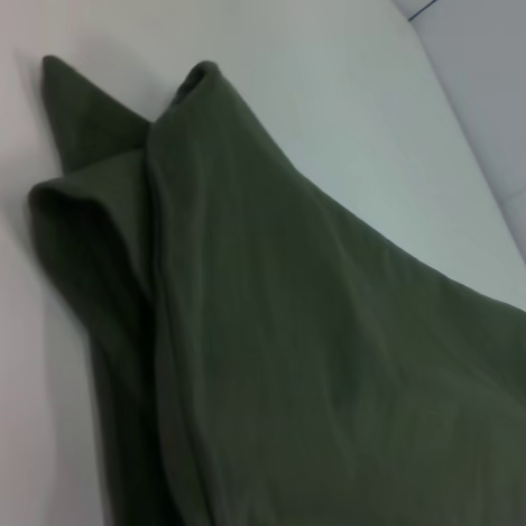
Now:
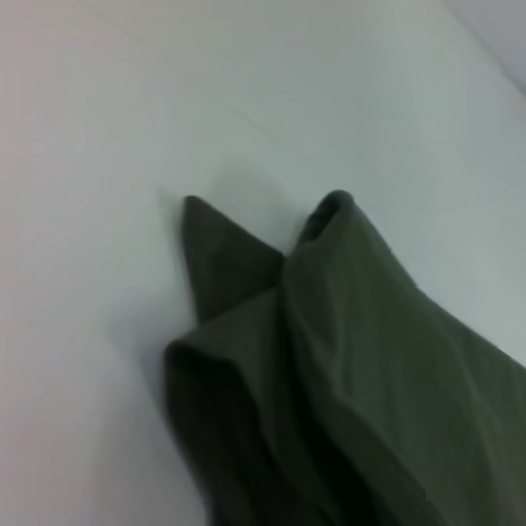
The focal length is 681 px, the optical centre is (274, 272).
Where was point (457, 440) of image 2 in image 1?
[324, 292]
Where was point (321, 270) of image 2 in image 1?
[187, 130]
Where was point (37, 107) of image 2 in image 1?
out of view
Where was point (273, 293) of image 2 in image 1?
[140, 152]
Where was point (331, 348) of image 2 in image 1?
[199, 200]
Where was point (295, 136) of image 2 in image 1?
[164, 19]
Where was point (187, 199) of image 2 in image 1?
[46, 58]
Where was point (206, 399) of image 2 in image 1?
[75, 245]
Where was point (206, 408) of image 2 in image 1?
[76, 253]
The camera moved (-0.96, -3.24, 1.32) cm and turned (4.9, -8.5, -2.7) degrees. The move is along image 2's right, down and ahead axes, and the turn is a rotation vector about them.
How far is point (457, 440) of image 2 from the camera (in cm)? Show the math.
In image 1: (324, 292)
Lens distortion: small
Without the rotation = (324, 292) rotated by (-4.9, 8.5, 2.7) degrees = (426, 357)
Shift in y = 357 - 440 = -83 px
Pixels from centre = 357 - 272 = 85 px
Depth = (focal length * move down - pixels from centre * move ahead) / shift = (681 * (-3.24) - 85 * 1.32) / (-83) = (-2206.44 - 112.2) / (-83) = -2318.64 / (-83) = 27.9 cm
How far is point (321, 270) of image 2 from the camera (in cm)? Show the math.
In image 1: (187, 130)
Lens distortion: small
Without the rotation = (187, 130) rotated by (-4.9, 8.5, 2.7) degrees = (294, 189)
Shift in y = 189 - 270 = -81 px
Pixels from centre = 189 - 272 = -83 px
Depth = (focal length * move down - pixels from centre * move ahead) / shift = (681 * (-3.24) - (-83) * 1.32) / (-81) = (-2206.44 - (-109.56)) / (-81) = -2096.88 / (-81) = 25.9 cm
